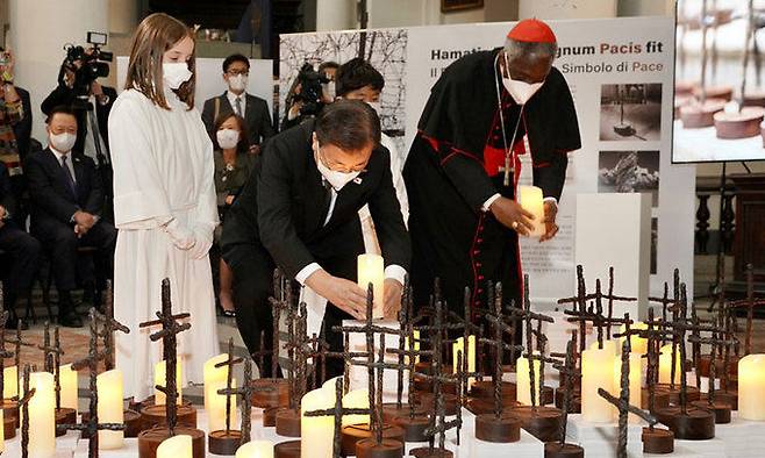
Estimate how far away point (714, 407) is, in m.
3.221
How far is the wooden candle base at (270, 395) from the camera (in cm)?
330.7
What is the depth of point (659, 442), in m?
2.840
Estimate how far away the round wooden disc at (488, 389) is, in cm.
342.6
